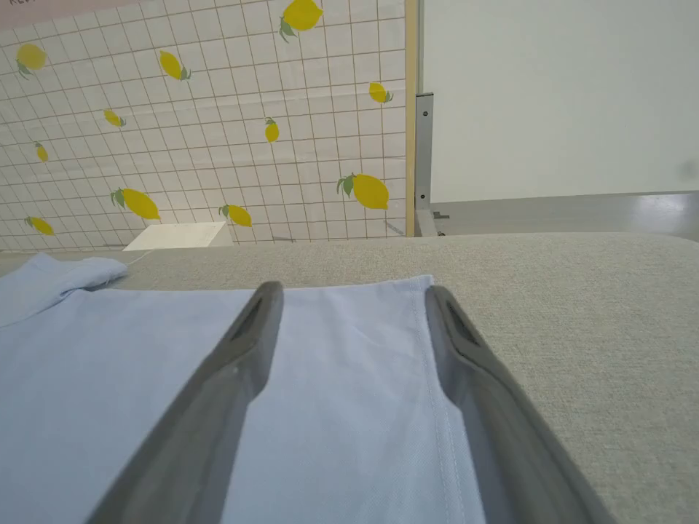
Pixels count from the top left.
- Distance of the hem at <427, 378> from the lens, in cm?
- 21.7 centimetres
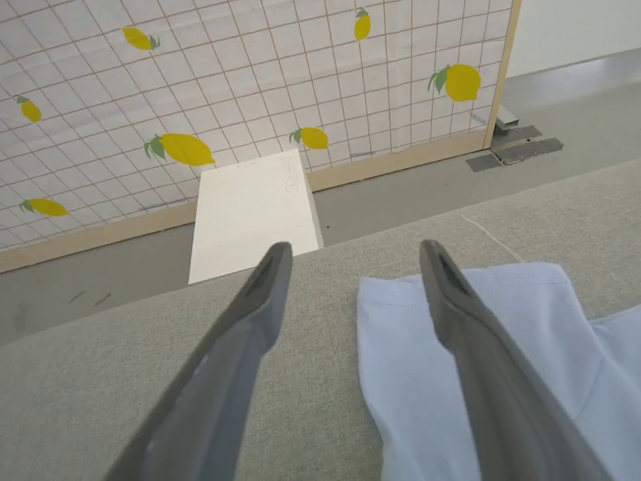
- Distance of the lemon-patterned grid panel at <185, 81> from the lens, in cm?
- 58.2 centimetres
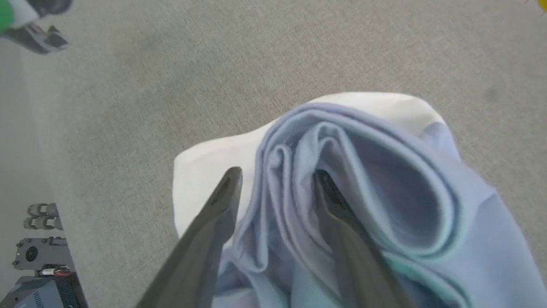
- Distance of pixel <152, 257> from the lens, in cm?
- 15.2 centimetres
